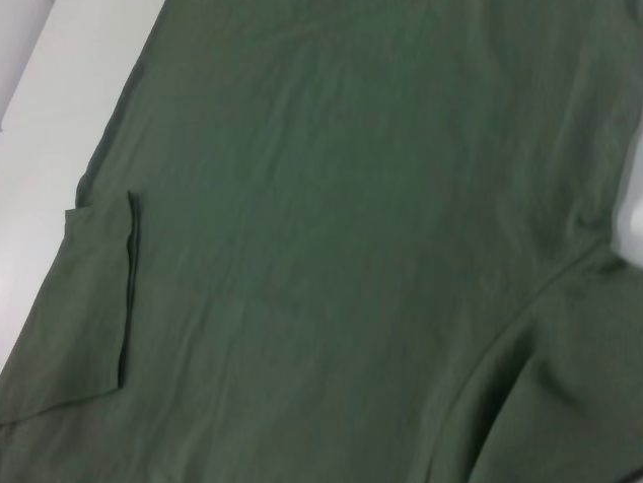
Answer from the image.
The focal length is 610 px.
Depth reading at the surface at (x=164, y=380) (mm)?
431 mm.
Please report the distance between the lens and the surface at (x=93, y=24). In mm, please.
791 mm.
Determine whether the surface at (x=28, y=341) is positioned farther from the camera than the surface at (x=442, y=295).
Yep.
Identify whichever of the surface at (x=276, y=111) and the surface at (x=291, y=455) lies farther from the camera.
The surface at (x=276, y=111).
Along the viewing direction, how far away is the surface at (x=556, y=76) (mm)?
333 mm.
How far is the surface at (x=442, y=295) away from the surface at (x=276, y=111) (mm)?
222 mm.
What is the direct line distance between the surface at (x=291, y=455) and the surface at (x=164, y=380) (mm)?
131 mm.
